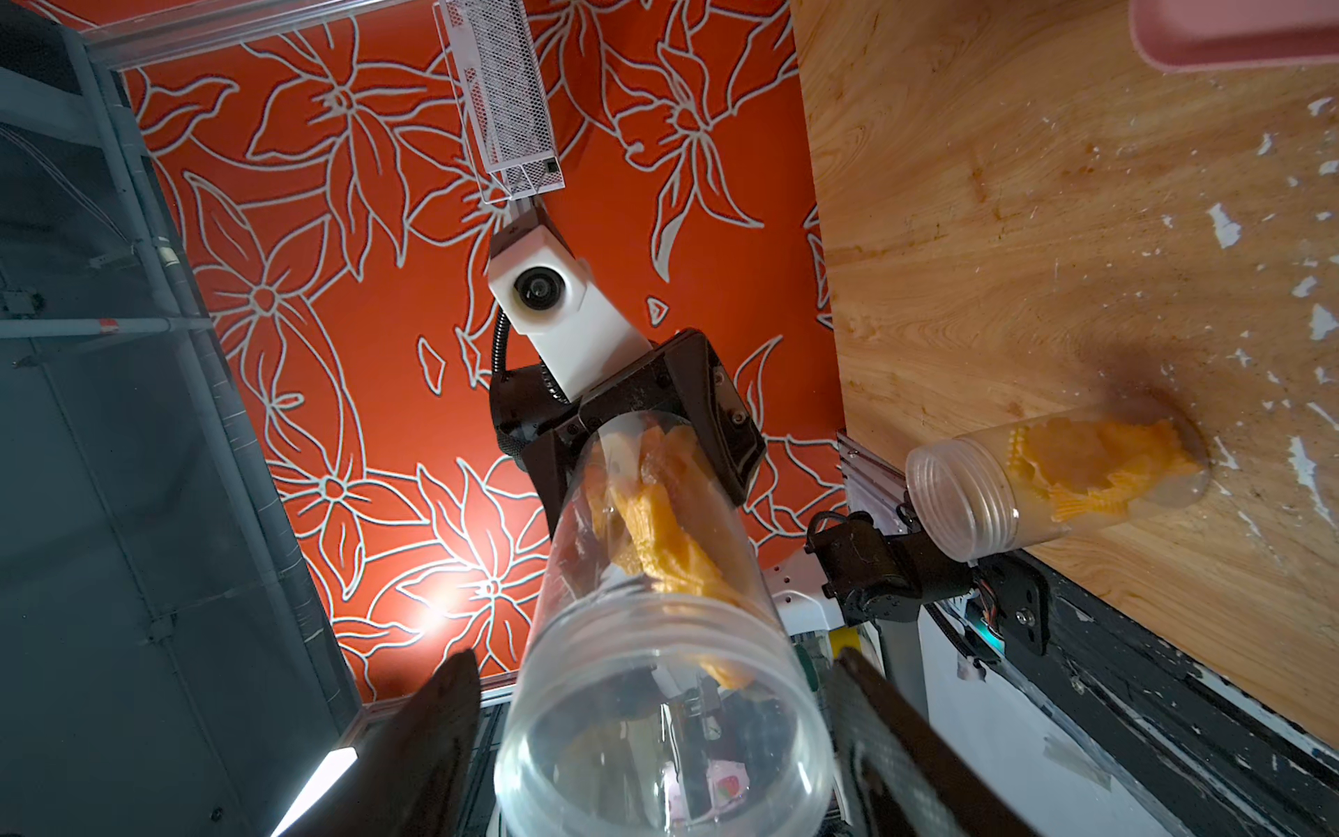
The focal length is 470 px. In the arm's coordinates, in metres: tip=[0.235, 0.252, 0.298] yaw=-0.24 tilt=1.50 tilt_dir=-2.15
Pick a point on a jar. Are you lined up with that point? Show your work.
Jar: at (1085, 469)
Spot straight below the gripper: right of the picture
Offset right in the picture ≈ 0.045 m, after correcting for the viewing angle (in raw pixels, the point is left of the landing spot)
Offset up in the picture ≈ -0.159 m
Picture right, in the arm's axes = (cos(yaw), sin(yaw)) = (cos(-0.24), sin(-0.24)) = (0.971, -0.238)
Picture up, in the arm's axes = (-sin(yaw), cos(yaw)) = (0.238, 0.971)
Move = offset right × picture right + offset up × picture up = 0.045 × (0.971, -0.238) + (-0.159) × (0.238, 0.971) = (0.006, -0.165) m
New position = tip + move = (0.235, 0.252) + (0.006, -0.165) = (0.241, 0.087) m
Length of the move = √(0.006² + (-0.165)²) = 0.165 m
Lined up (within 0.02 m)? 0.165 ≥ 0.02, so no
